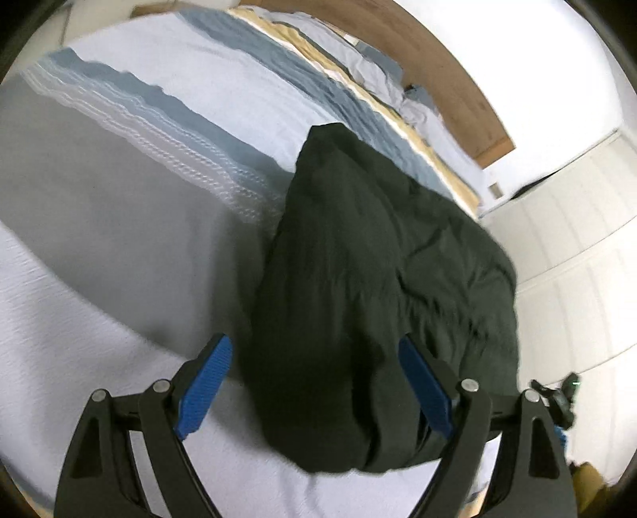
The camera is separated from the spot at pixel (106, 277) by 13.7 cm.
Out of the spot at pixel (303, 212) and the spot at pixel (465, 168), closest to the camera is the spot at pixel (303, 212).
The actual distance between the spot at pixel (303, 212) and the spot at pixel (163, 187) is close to 15.0 cm.
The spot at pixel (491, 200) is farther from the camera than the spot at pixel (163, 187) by 140.2 cm.
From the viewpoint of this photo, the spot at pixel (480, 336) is 18.2 cm away.
